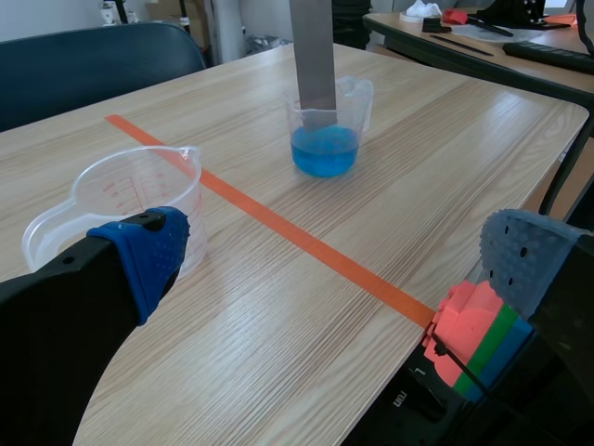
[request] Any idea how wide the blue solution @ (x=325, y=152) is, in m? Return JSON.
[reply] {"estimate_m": 0.073}
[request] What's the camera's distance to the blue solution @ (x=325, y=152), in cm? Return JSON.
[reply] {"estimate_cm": 39.4}
